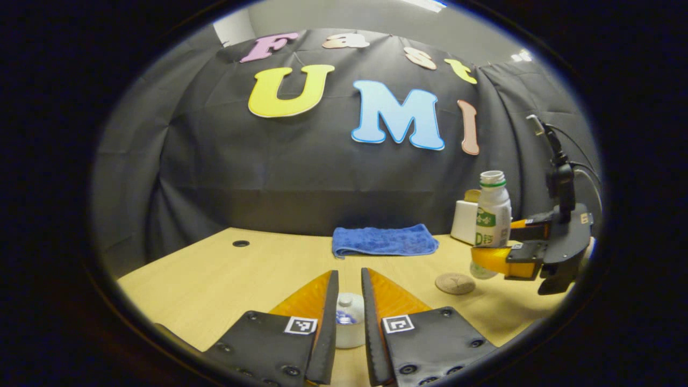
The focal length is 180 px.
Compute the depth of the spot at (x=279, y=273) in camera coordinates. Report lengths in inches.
13.2 in
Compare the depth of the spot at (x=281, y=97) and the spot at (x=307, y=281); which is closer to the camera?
The spot at (x=307, y=281)
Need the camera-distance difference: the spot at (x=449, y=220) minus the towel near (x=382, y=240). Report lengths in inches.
4.5 in
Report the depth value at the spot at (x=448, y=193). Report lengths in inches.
24.5 in
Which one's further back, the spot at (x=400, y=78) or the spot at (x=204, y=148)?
The spot at (x=400, y=78)
